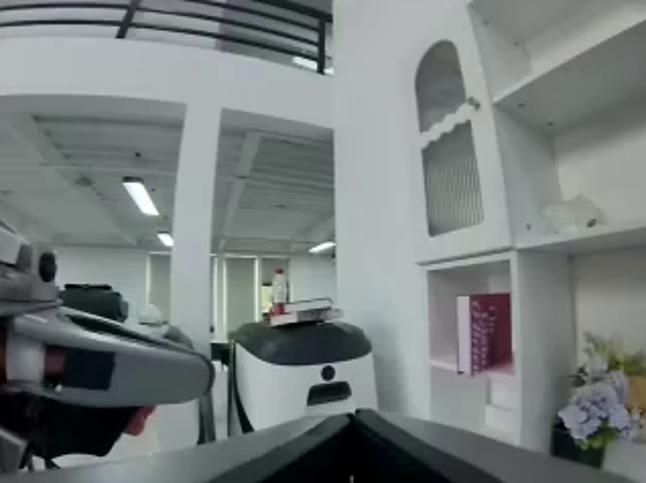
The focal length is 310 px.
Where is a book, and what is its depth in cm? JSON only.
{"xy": [484, 333], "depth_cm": 61.2}
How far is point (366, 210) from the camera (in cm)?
154.2
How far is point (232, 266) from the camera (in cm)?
516.2
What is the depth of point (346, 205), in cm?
176.8
